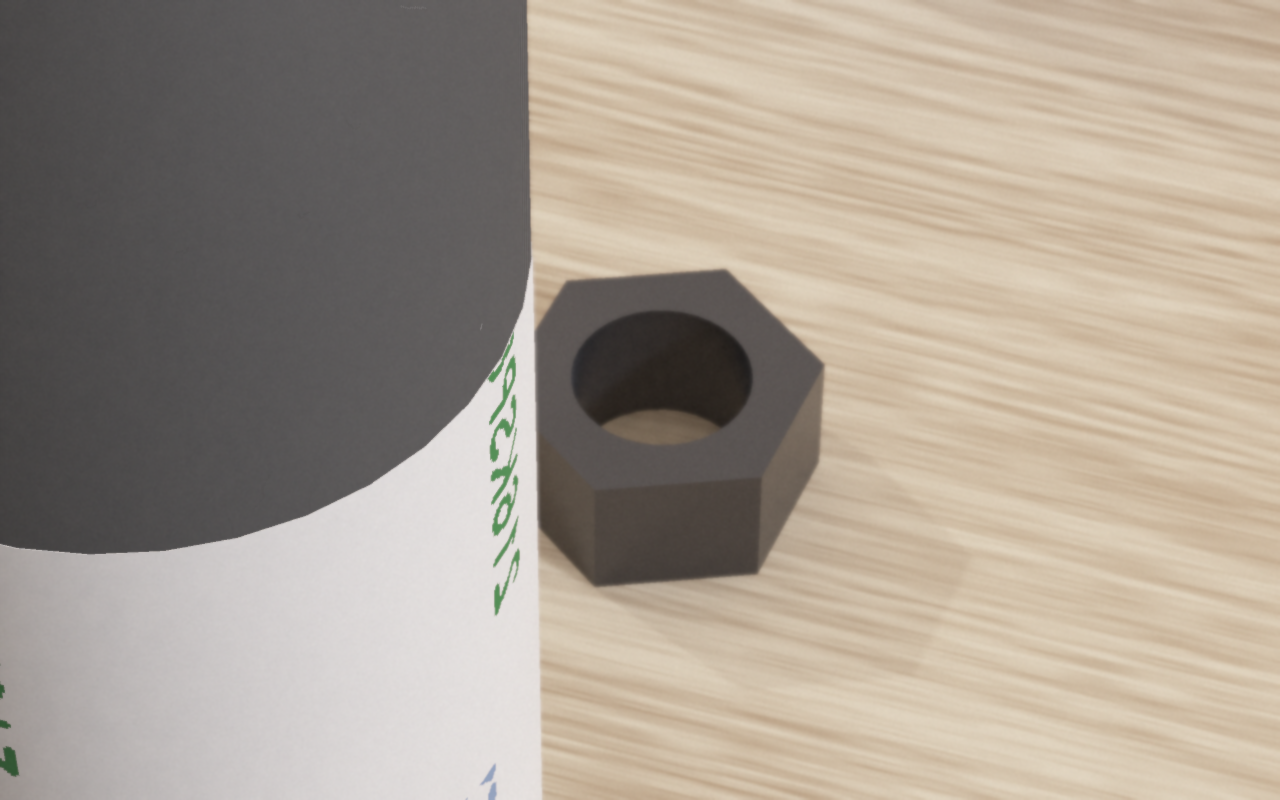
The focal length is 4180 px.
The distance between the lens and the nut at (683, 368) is 580 millimeters.
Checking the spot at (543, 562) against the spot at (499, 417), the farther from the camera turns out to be the spot at (543, 562).
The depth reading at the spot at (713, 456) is 554 millimeters.
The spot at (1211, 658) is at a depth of 558 millimeters.
